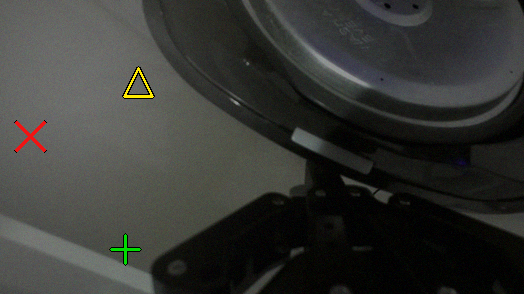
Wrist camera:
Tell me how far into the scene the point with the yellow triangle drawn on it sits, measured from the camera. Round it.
The point with the yellow triangle drawn on it lies at roughly 53cm from the camera.

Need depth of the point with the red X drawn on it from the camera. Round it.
Looking through the camera, the point with the red X drawn on it is about 43cm away.

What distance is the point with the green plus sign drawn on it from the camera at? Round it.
The point with the green plus sign drawn on it appears at a camera distance of 47cm.

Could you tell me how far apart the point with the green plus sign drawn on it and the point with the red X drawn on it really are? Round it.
The segment joining the point with the green plus sign drawn on it and the point with the red X drawn on it has a length of 21cm.

